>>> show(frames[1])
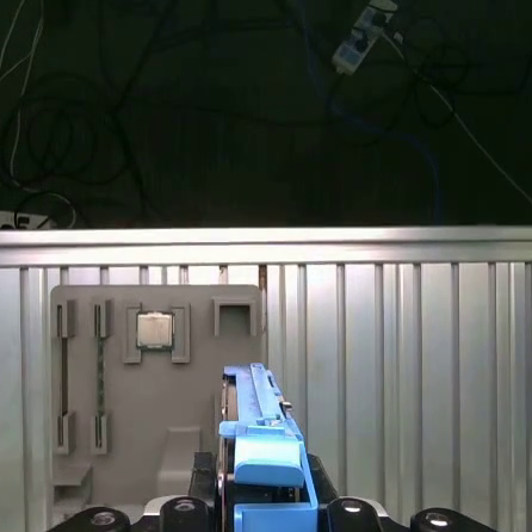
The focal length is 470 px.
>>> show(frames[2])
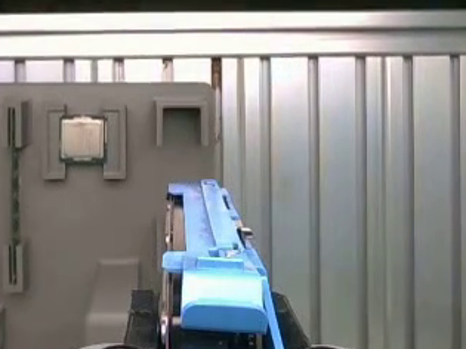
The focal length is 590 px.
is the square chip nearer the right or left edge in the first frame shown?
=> Left.
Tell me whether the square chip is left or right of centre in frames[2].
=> Left.
